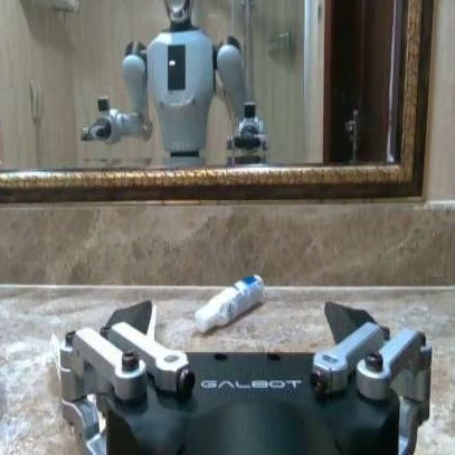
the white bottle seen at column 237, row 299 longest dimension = 13.5 cm.
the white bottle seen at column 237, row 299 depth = 60.1 cm.
